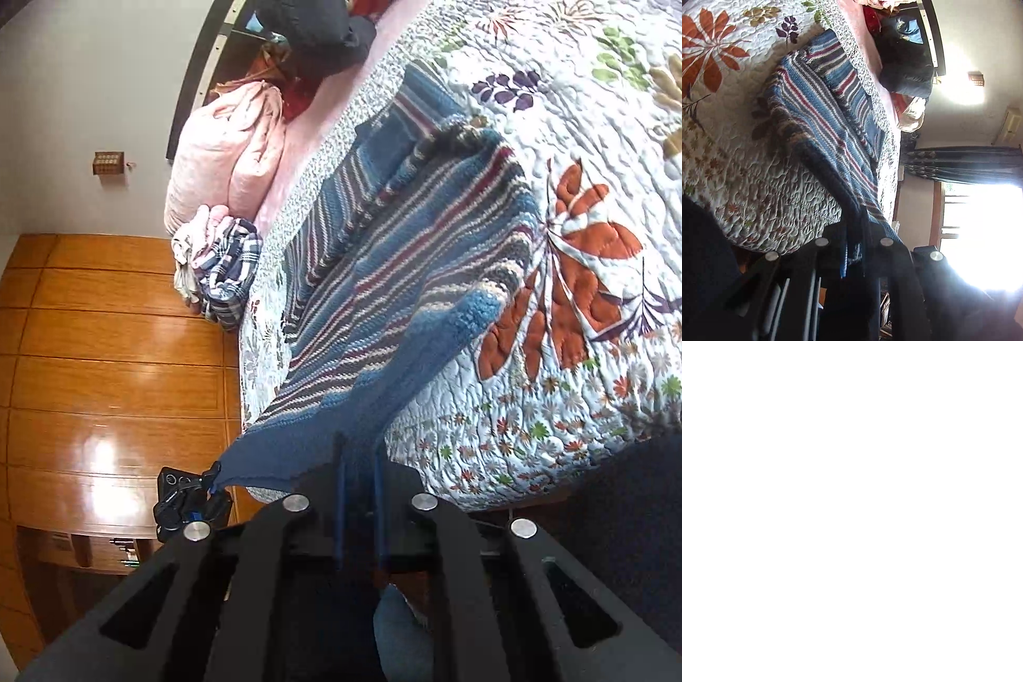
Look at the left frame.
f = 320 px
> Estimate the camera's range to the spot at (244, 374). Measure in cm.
104.7 cm.
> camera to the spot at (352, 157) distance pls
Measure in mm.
435 mm.
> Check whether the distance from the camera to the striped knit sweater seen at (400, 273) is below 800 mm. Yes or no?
Yes.
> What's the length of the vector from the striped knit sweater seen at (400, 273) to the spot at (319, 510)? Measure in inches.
11.6 in.
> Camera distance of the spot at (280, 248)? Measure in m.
0.774 m.
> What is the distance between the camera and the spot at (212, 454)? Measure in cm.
188.7 cm.
